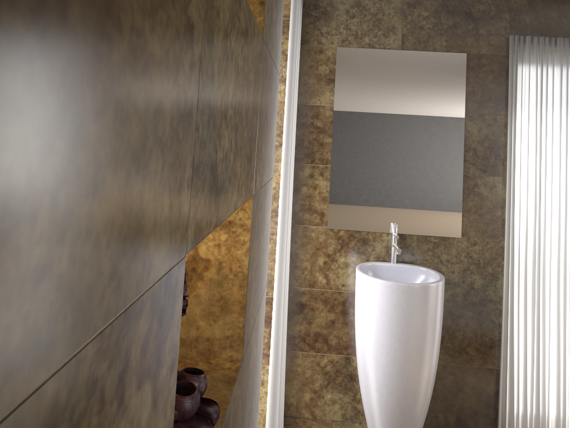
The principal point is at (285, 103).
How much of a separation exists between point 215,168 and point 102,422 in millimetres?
340

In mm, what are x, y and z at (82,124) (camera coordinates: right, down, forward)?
(-107, 11, 255)

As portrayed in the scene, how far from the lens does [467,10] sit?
2884 mm

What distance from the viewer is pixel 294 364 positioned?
2762 millimetres

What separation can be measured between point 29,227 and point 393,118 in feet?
8.98

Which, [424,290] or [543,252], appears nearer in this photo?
[424,290]

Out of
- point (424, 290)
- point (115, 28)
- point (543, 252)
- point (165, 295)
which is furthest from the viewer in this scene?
point (543, 252)

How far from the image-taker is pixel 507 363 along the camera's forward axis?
8.83 feet

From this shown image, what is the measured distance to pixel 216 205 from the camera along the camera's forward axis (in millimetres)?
644

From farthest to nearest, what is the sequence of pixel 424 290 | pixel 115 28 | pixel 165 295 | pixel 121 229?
pixel 424 290 > pixel 165 295 > pixel 121 229 > pixel 115 28

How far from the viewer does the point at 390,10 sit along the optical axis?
2.91 metres

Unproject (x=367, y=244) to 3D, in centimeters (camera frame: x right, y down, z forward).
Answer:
(48, 82, 280)

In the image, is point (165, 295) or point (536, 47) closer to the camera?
point (165, 295)

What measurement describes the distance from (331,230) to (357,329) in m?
0.54

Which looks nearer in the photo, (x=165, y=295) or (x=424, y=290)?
(x=165, y=295)

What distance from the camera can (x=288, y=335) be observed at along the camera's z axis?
2777 mm

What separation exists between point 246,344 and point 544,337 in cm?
229

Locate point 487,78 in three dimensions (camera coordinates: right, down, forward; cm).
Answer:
(120, -15, 284)

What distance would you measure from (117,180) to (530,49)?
2956 mm

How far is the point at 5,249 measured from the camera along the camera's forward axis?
0.19 m

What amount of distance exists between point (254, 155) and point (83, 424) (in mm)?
792

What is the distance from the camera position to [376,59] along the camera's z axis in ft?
9.44

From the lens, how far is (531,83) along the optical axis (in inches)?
111
